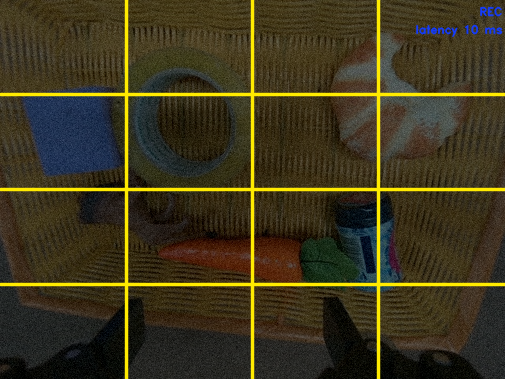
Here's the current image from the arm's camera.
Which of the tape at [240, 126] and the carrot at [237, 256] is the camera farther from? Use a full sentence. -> Between the tape at [240, 126] and the carrot at [237, 256], the one lying at greater depth is the carrot.
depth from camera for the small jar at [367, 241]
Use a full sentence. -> The small jar at [367, 241] sits 0.247 m from the camera.
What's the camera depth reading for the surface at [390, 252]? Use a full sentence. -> In this image, the depth of the surface at [390, 252] is roughly 0.252 m.
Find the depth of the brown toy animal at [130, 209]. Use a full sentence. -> The camera is separated from the brown toy animal at [130, 209] by 0.280 m.
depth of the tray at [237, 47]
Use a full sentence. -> Measured from the camera, the tray at [237, 47] is 0.259 m away.
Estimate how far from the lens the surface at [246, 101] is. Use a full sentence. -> From the lens, the surface at [246, 101] is about 0.225 m away.
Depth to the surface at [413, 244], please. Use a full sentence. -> The surface at [413, 244] is at a depth of 0.287 m.
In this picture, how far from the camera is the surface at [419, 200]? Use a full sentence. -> Along the camera's viewing axis, the surface at [419, 200] is 0.273 m out.
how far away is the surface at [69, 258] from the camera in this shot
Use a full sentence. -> Looking through the camera, the surface at [69, 258] is about 0.301 m away.
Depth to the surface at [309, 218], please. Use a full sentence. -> The camera sees the surface at [309, 218] at a depth of 0.295 m.
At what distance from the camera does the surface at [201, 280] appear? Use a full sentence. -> In camera coordinates, the surface at [201, 280] has a depth of 0.295 m.
